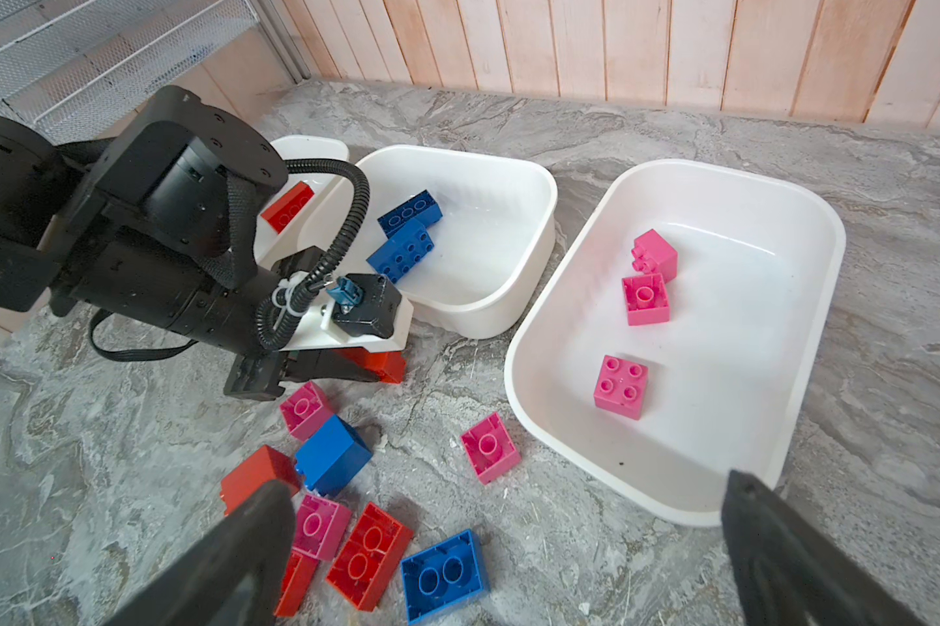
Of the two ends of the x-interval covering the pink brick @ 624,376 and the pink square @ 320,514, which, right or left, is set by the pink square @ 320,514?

left

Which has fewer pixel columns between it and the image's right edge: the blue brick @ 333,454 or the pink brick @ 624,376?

the pink brick

